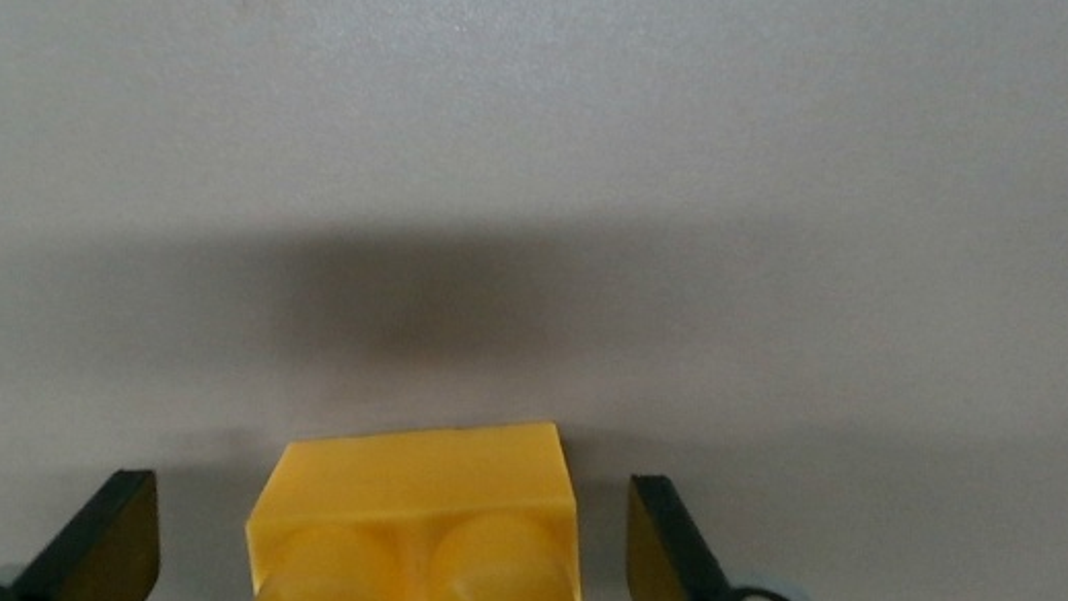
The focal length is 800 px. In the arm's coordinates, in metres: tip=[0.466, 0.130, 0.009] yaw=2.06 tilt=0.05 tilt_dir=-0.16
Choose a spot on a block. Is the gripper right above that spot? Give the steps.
Block: pixel (410, 550)
Spot straight below the gripper: (396, 491)
Error right in the picture ≈ 0.005 m
Error up in the picture ≈ -0.001 m
Picture right, in the arm's axes = (cos(yaw), sin(yaw)) = (cos(2.06), sin(2.06)) = (-0.470, 0.883)
Picture up, in the arm's axes = (-sin(yaw), cos(yaw)) = (-0.883, -0.470)
Move = error right × picture right + error up × picture up = 0.005 × (-0.470, 0.883) + (-0.001) × (-0.883, -0.470) = (-0.001, 0.005) m
Target = tip + move = (0.466, 0.130) + (-0.001, 0.005) = (0.465, 0.135) m
Distance to move = √((-0.001)² + 0.005²) = 0.005 m
Lined up (within 0.02 m)? 0.005 < 0.02, so yes
